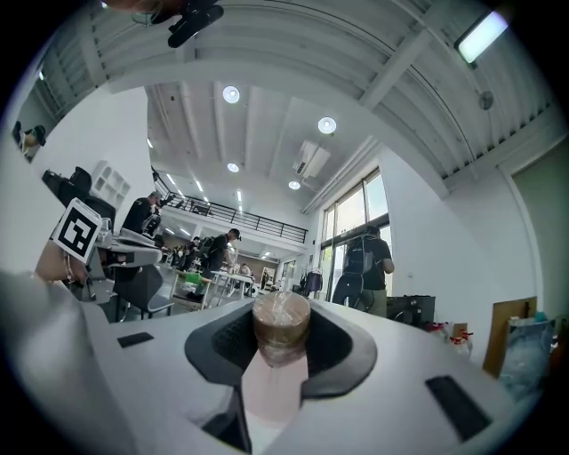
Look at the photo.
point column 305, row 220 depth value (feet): 25
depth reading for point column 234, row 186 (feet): 22
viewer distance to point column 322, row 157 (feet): 15
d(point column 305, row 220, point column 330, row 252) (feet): 9
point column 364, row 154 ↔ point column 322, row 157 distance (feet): 5
